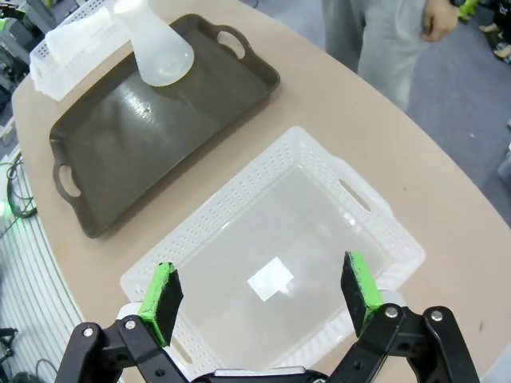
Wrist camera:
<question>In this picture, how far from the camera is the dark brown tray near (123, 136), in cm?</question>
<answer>46.3 centimetres.</answer>
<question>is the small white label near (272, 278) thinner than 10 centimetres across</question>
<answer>Yes.</answer>
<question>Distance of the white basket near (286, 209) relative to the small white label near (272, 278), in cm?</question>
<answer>9.4 centimetres.</answer>
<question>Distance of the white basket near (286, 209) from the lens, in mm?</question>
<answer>386 millimetres.</answer>
